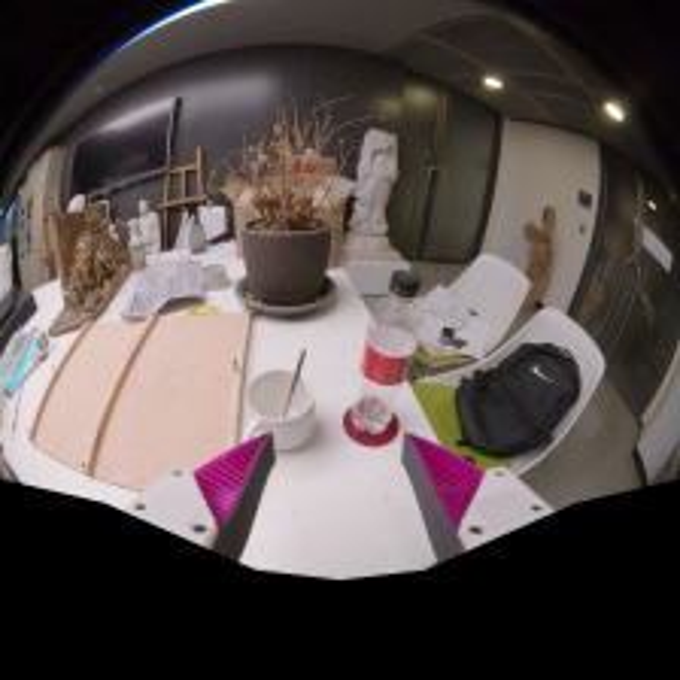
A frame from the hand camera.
Input: I want to know how far pixel (x=541, y=259) is from the camera.
Output: 91.4 inches.
Input: distance camera the plastic bottle near (x=387, y=344)
Output: 11.3 inches.
Input: From this vantage point, how far off is the point near (x=144, y=390)?
Output: 15.2 inches.
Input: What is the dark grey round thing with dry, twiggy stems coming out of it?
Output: A plant pot
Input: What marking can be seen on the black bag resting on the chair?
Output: It has a white Nike swoosh logo on it.
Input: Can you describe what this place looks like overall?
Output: It looks like an art studio or workspace with a cluttered white table holding a potted plant, a mug, a bottle, papers and a wooden panel. Statues and a wooden easel stand around the room, and white chairs sit to the right. The walls are mostly dark, and small round lights shine from the ceiling.
Input: Tell me the distance from the camera to the red coaster near (x=371, y=432).
Output: 15.1 inches.
